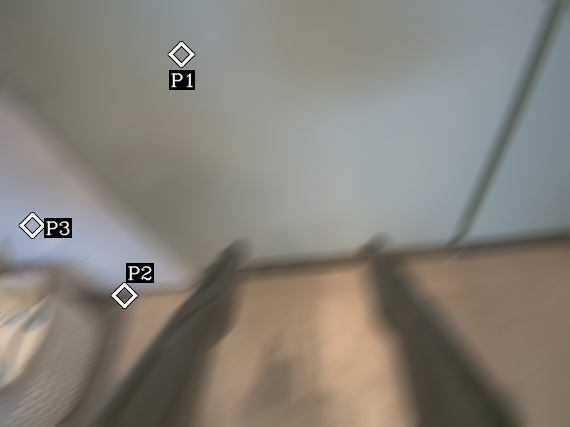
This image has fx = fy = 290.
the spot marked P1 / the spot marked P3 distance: 0.321 m
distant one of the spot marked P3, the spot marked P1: the spot marked P3
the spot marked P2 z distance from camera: 0.563 m
